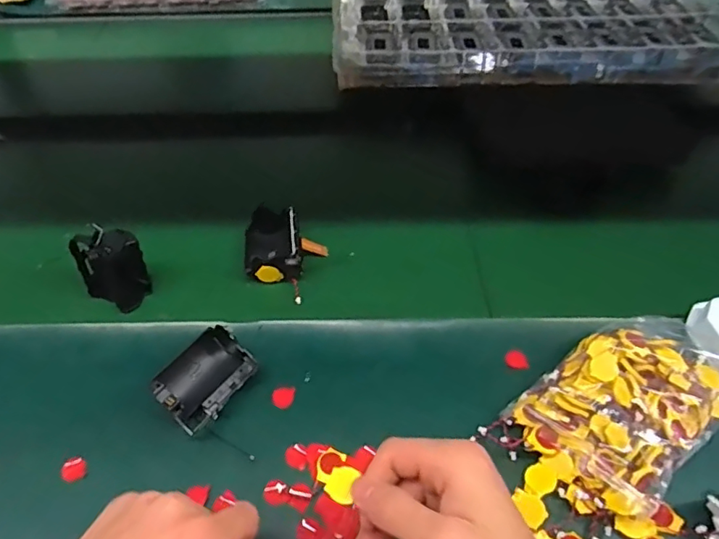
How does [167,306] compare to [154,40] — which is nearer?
[167,306]

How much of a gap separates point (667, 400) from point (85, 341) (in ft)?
1.45

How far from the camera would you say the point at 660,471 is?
0.38m

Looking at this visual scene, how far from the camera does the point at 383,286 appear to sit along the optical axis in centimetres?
49.2

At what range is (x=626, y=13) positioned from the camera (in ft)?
2.48

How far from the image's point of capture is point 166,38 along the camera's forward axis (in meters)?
0.91

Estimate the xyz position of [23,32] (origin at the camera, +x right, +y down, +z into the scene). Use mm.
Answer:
(-586, -414, 895)

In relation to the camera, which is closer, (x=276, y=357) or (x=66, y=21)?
(x=276, y=357)

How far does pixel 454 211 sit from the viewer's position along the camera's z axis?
2.074 ft

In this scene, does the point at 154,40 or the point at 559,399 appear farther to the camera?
the point at 154,40

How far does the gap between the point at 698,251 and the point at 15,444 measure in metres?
0.61

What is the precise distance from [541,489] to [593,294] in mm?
208

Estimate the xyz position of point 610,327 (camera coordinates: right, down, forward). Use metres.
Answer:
(0.196, 0.046, 0.441)

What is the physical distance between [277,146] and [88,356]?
1.164ft

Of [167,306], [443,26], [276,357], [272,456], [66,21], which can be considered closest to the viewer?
[272,456]

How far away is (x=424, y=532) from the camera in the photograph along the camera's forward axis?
25.2 cm

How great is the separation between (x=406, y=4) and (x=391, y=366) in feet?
1.94

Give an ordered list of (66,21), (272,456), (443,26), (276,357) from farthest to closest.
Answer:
(66,21) → (443,26) → (276,357) → (272,456)

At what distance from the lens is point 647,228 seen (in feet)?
1.87

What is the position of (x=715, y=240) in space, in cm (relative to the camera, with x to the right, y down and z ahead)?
(34.2, -2.8, 54.7)

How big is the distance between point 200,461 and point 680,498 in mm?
333

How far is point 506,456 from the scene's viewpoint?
0.39m

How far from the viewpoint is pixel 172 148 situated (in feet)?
2.17
